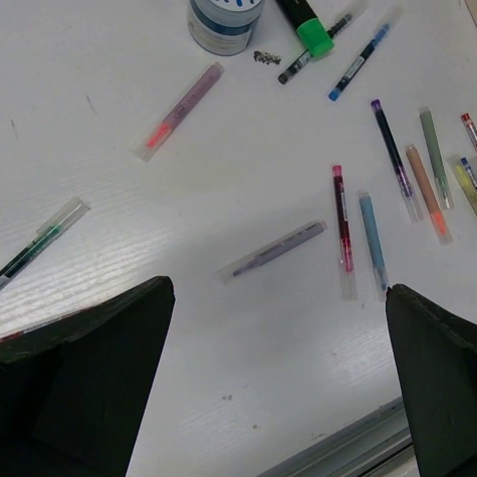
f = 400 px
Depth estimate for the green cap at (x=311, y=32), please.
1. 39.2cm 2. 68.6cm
1. 39.2cm
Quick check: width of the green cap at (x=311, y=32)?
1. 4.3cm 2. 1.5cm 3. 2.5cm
3. 2.5cm
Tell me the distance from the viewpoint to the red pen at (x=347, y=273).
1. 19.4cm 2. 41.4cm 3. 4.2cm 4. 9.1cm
2. 41.4cm
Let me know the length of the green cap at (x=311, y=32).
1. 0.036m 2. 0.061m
1. 0.036m
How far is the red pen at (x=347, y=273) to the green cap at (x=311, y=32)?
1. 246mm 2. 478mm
1. 246mm
